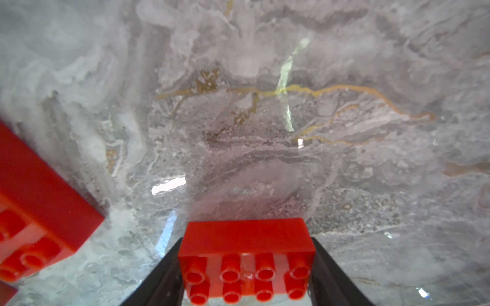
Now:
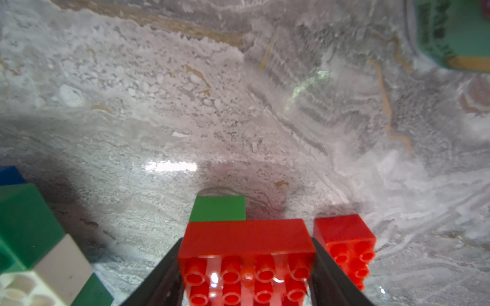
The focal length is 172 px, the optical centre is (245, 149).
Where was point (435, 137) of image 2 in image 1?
out of view
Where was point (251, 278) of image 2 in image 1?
moved
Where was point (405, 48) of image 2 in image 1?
out of view
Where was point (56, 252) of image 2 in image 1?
out of view
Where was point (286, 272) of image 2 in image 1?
moved
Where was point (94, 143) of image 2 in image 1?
out of view
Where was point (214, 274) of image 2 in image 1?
moved
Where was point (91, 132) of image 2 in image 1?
out of view
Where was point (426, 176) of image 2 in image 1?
out of view
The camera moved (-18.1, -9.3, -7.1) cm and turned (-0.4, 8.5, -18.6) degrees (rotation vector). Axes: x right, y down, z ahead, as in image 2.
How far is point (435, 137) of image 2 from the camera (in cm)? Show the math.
Match in image 1: out of view, so can't triangulate
Estimated depth ≈ 10.0 cm
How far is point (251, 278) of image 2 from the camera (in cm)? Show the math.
Match in image 1: it moved, so can't triangulate
Estimated depth ≈ 8.2 cm
